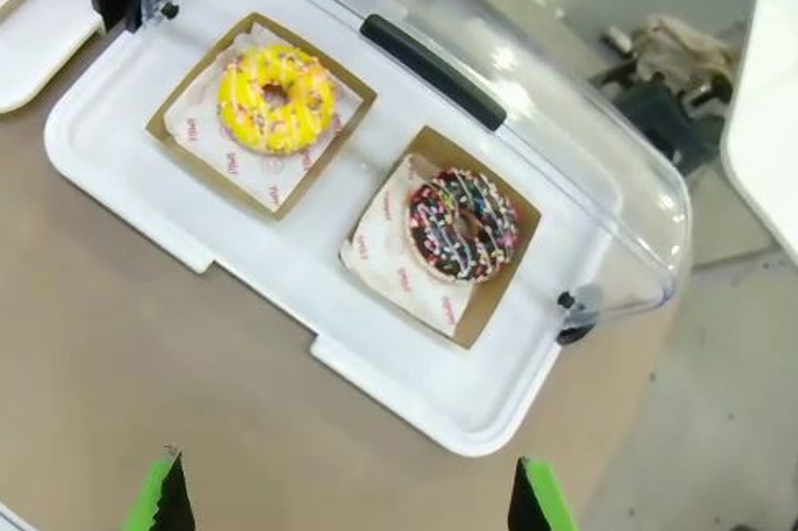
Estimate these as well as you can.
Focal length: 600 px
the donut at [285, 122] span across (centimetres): 9.3
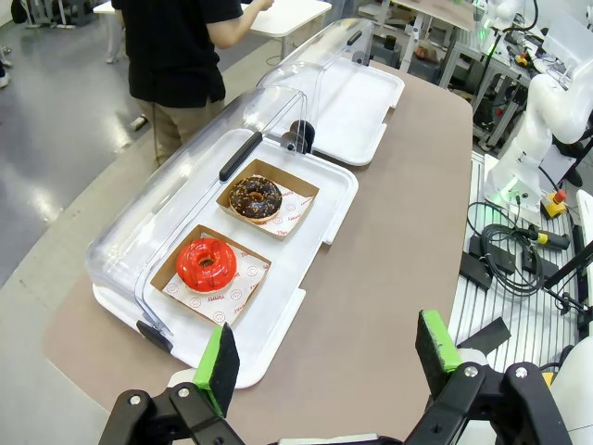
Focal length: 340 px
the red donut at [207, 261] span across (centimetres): 9.1
